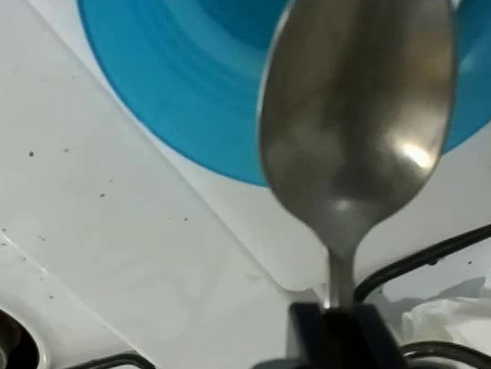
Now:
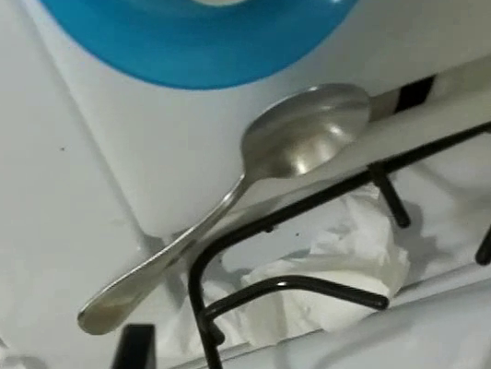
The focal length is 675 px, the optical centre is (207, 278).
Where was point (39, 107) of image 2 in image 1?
[154, 184]
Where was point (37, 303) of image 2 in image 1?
[190, 345]
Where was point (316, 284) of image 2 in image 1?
[468, 356]
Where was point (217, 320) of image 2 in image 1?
hidden
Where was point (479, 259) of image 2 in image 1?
out of view
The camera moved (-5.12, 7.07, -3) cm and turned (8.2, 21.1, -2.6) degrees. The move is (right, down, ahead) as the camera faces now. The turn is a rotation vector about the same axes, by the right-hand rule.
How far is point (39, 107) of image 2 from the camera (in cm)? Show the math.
Match in image 1: (154, 184)
Lens distortion: small
Without the rotation = (154, 184) rotated by (-8.2, -21.1, 2.6) degrees = (-112, 269)
Parallax in y = 269 - 107 = 162 px
Pixels from centre = 269 - 278 = -9 px
Depth = (focal length * move down - pixels from centre * move ahead) / parallax = (675 * 7.07 - (-9) * (-3)) / 162 = (4772.25 - 27) / 162 = 4745.25 / 162 = 29.3 cm
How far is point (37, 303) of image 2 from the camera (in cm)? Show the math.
Match in image 1: (190, 345)
Lens distortion: small
Without the rotation = (190, 345) rotated by (-8.2, -21.1, 2.6) degrees = (-84, 449)
Parallax in y = 449 - 303 = 146 px
Pixels from centre = 449 - 278 = 171 px
Depth = (focal length * move down - pixels from centre * move ahead) / parallax = (675 * 7.07 - 171 * (-3)) / 146 = (4772.25 - (-513)) / 146 = 5285.25 / 146 = 36.2 cm
